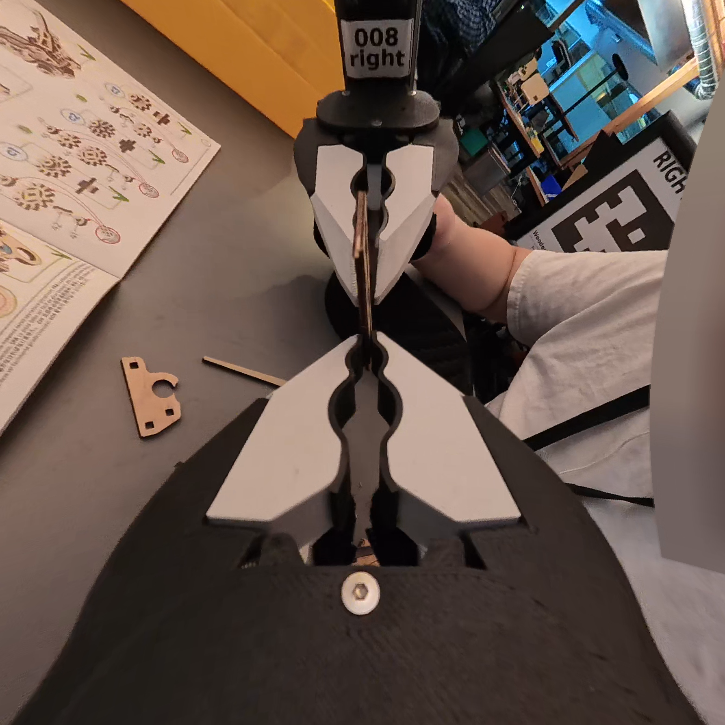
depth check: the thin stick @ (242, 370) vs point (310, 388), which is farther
The thin stick @ (242, 370) is further.
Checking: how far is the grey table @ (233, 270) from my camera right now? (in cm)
Around 21.8 cm.
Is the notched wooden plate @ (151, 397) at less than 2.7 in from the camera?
no
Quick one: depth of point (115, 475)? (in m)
I'd estimate 0.136 m.
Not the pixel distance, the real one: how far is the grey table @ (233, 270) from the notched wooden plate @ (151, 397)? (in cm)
Best guess: 10.1 cm.
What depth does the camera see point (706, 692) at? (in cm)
Somewhere near 18.2 cm.
